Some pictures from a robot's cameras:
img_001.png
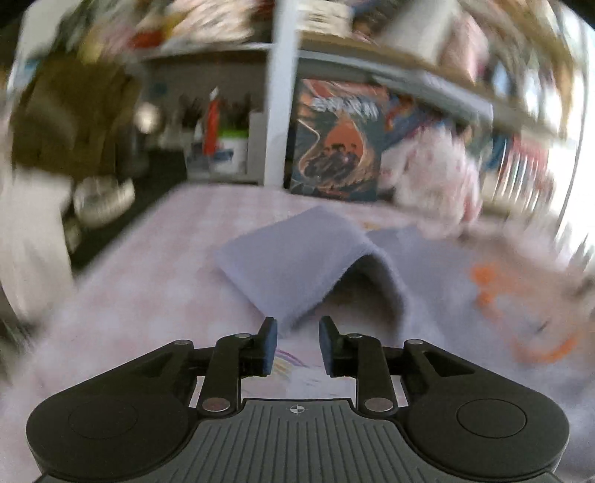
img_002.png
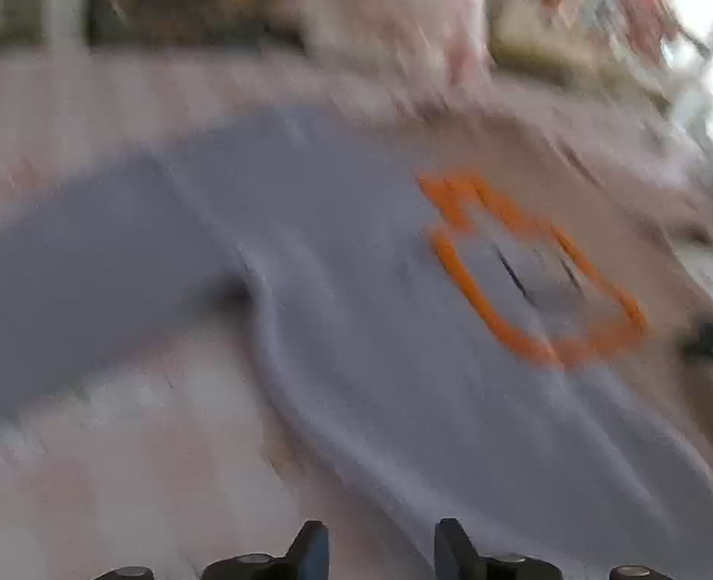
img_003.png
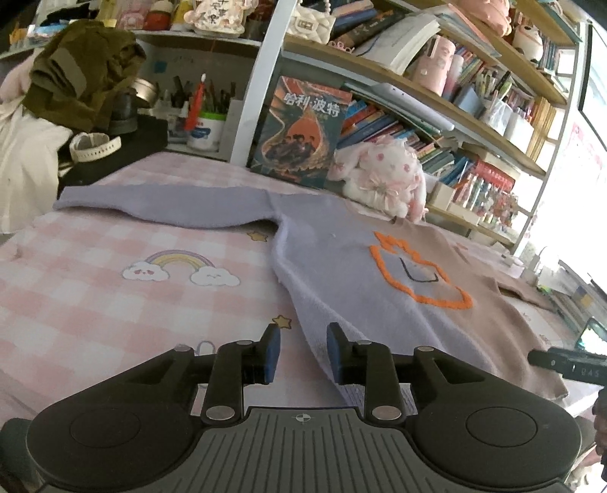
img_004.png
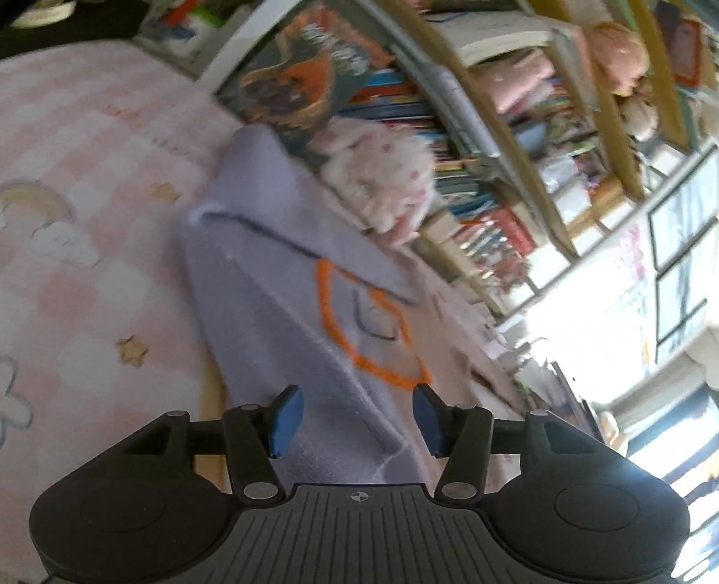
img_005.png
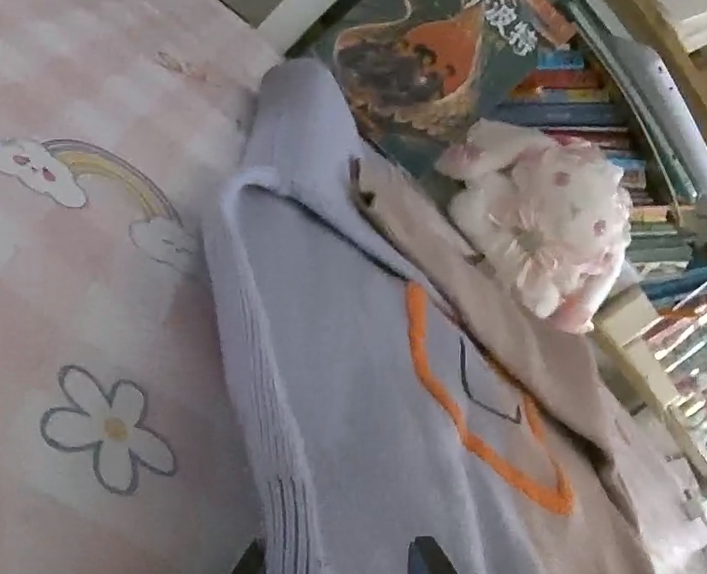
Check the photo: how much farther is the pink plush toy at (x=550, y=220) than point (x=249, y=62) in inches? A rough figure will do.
5 inches
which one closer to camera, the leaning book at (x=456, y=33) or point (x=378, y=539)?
Point (x=378, y=539)
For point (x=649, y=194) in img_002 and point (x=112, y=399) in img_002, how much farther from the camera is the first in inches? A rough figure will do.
14 inches
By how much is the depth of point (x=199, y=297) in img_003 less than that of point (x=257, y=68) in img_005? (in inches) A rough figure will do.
12 inches
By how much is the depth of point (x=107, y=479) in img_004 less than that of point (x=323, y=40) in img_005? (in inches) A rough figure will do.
21 inches
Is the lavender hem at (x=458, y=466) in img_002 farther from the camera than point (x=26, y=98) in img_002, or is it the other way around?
Point (x=26, y=98) in img_002
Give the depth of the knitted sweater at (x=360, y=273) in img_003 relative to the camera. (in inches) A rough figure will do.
13 inches
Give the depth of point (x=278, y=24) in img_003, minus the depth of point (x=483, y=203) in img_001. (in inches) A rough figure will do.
-7 inches
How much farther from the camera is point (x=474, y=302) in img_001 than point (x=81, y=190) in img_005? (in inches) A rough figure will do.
2 inches
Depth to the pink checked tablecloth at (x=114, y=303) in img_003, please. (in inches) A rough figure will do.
7 inches
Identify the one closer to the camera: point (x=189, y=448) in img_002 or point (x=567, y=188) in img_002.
Point (x=189, y=448) in img_002
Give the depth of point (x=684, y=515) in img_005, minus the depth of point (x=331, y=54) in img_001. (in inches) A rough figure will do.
8 inches
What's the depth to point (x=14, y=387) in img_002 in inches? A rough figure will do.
8 inches
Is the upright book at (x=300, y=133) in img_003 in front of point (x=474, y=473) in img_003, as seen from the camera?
No
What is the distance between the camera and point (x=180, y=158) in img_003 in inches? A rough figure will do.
21 inches
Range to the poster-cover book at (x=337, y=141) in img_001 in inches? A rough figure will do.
19 inches
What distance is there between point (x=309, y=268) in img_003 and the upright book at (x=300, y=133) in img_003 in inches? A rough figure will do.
15 inches
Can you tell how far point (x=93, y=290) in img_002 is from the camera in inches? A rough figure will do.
10 inches
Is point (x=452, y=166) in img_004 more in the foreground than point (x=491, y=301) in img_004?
Yes
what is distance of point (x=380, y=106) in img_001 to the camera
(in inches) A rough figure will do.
18 inches
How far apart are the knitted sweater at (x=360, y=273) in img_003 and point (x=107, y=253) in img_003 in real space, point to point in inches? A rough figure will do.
11 inches
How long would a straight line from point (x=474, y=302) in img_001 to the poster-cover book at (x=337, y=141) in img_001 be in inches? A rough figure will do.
15 inches
